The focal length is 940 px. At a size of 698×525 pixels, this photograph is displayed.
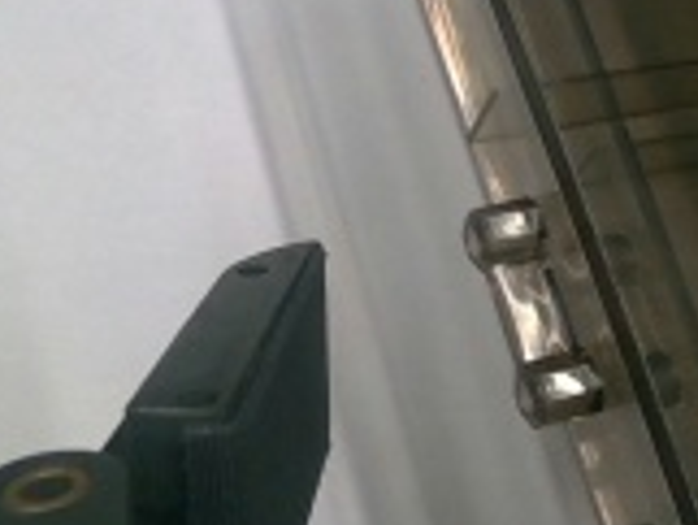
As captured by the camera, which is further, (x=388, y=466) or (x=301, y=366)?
(x=388, y=466)

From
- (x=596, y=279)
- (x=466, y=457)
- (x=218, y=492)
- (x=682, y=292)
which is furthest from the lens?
(x=466, y=457)

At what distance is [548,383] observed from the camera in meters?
0.133

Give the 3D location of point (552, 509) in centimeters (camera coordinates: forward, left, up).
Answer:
(18.1, -4.0, -4.8)

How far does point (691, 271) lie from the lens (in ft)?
0.522

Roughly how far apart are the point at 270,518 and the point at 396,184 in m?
0.132

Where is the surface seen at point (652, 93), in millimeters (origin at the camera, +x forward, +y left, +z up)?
(162, -54, 30)

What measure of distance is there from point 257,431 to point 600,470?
7.7cm

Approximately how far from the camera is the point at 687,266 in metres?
0.160

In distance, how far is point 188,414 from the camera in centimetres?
7.1

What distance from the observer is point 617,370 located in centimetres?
13.2

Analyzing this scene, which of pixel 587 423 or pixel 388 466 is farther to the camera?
pixel 388 466

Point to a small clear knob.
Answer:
(535, 314)

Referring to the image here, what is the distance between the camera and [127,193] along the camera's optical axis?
0.194 meters

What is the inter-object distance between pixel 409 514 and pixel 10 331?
81mm

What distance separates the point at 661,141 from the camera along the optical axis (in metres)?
0.162

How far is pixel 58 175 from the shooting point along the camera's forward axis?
19.4cm

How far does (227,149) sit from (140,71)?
25 mm
